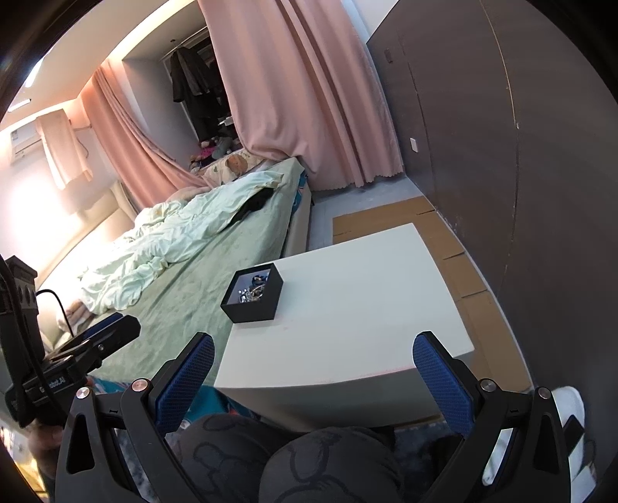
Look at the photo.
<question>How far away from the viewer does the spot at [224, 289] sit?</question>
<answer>About 0.621 m.</answer>
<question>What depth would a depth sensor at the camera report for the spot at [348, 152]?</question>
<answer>About 1.638 m.</answer>
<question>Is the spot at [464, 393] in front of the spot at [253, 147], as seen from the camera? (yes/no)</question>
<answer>Yes.</answer>
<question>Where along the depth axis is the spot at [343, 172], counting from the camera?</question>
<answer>About 1.814 m.</answer>
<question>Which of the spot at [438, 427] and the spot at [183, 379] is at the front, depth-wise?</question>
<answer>The spot at [183, 379].</answer>
